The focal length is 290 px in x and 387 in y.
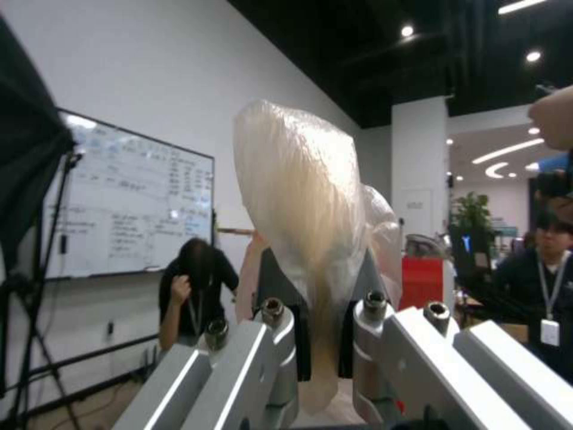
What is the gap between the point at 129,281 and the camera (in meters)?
2.492

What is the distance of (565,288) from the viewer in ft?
5.996

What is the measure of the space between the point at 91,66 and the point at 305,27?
9.754 feet

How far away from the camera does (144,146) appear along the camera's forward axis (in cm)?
242.1

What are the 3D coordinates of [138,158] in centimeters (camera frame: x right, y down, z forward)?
(-120.7, -36.6, 237.5)

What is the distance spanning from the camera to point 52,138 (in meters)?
1.007

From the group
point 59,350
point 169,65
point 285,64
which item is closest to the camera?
point 59,350

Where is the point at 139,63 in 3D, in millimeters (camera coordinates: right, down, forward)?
(-1276, -1014, 2523)

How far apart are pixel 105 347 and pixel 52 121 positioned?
1.819 m

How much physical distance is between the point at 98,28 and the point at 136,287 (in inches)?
63.39

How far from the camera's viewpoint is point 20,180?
2.922 feet

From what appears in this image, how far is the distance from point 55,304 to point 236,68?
2.497 meters

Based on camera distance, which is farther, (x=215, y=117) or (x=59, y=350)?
(x=215, y=117)

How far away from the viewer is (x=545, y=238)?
1897mm

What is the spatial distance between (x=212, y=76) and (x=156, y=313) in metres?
1.927

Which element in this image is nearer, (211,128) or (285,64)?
(211,128)

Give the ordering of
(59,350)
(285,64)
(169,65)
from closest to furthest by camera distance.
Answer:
(59,350)
(169,65)
(285,64)

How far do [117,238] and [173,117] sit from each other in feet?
3.382

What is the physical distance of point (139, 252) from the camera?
2384 mm

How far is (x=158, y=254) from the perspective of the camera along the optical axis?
2.523 meters

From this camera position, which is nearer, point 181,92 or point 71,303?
point 71,303

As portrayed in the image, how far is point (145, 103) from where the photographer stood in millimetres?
2562

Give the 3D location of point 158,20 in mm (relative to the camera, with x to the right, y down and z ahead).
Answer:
(-1178, -1371, 2664)
